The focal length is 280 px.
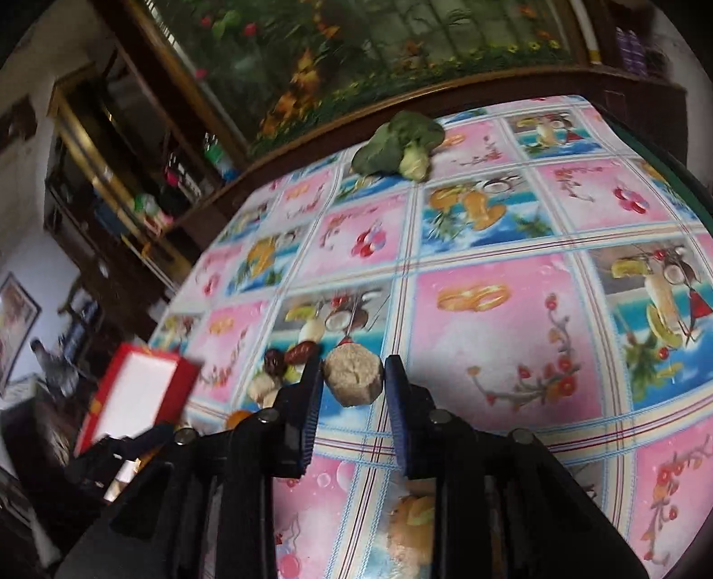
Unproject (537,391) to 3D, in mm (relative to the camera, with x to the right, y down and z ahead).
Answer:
(102, 56, 125)

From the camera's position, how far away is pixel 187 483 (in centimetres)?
4.5

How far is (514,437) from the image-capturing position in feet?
0.205

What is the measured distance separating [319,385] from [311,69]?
131.5cm

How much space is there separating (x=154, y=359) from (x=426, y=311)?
384 mm

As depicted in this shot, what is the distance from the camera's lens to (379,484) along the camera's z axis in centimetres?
13.0

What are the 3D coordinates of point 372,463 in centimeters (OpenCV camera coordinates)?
(1.0, 10.2, 14.1)

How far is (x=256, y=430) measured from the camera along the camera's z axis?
0.067 meters

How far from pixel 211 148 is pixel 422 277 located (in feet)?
4.907

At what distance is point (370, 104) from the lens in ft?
3.403

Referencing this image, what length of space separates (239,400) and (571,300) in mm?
277

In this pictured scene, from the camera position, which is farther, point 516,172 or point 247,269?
point 247,269

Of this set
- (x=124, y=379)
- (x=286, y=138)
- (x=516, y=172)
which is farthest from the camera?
(x=286, y=138)

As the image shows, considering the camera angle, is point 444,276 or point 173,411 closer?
point 444,276

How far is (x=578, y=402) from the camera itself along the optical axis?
107mm

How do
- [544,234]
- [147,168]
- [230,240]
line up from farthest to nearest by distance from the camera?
[147,168], [230,240], [544,234]

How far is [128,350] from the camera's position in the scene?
1.224ft

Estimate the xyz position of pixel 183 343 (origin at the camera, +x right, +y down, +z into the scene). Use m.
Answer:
(-0.250, 0.078, 0.342)

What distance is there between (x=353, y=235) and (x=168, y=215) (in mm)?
1742

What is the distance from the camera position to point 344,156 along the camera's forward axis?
0.485 metres

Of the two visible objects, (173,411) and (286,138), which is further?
(286,138)

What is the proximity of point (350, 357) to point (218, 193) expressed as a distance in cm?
153.8

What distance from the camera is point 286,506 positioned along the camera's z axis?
13.7 cm
